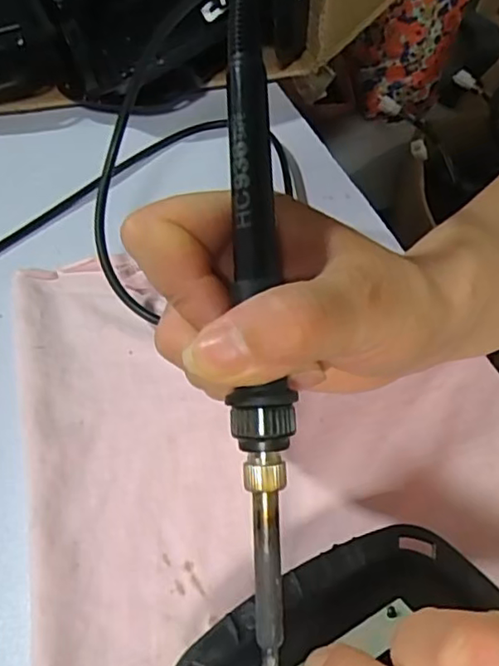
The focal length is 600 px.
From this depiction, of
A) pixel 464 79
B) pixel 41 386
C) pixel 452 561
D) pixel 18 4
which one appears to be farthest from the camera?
pixel 464 79

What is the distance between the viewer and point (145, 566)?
0.734ft

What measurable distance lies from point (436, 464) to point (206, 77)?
0.347m

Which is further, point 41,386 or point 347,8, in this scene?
point 347,8

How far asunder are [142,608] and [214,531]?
3.7 centimetres

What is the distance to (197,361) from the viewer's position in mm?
169

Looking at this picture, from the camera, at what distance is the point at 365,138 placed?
3.318 feet

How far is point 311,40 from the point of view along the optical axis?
1.570ft

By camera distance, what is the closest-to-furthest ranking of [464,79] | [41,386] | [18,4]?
[41,386] < [18,4] < [464,79]

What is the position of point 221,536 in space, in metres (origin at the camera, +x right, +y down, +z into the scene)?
(-0.011, 0.077, 0.229)

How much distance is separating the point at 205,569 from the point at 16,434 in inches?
3.95

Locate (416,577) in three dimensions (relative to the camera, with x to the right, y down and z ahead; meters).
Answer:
(0.057, 0.083, 0.204)

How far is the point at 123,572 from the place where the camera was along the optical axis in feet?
0.727

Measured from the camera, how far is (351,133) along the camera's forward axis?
1.020 m

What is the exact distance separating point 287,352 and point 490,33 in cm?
107.3

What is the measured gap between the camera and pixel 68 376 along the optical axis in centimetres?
28.1

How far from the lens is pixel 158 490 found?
0.797 ft

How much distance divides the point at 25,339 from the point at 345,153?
2.651 feet

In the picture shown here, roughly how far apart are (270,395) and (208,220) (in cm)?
5.7

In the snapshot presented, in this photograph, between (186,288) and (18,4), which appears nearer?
(186,288)

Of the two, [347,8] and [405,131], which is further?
[405,131]

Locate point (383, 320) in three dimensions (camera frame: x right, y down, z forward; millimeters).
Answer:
(41, -4, 182)

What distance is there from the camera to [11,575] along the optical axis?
0.217 m
